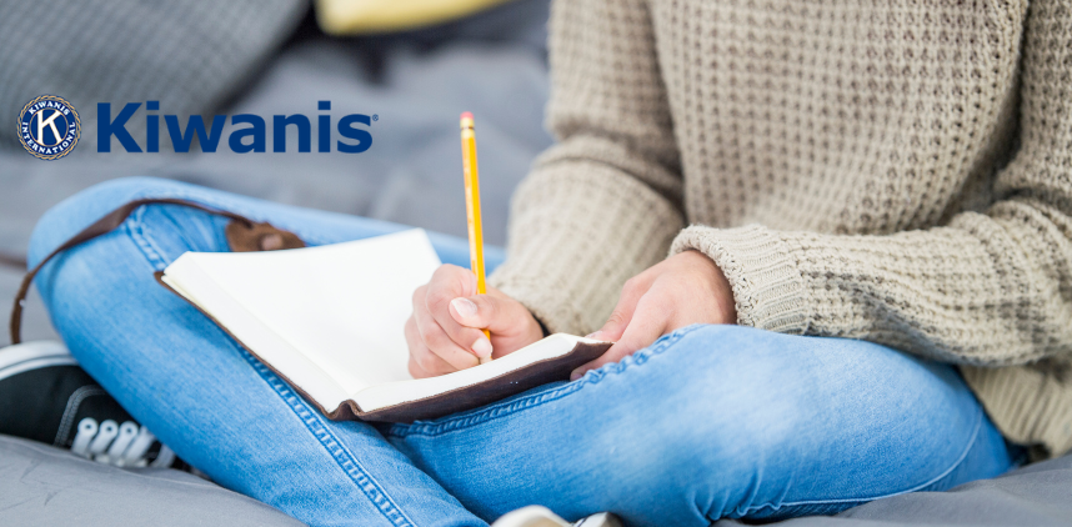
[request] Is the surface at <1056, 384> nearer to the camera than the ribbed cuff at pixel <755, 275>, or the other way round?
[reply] ribbed cuff at pixel <755, 275>
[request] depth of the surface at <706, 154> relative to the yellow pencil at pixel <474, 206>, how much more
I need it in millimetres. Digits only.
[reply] 176
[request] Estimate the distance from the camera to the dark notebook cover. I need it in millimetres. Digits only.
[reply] 464
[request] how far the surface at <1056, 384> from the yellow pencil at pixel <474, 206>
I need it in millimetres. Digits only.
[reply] 499
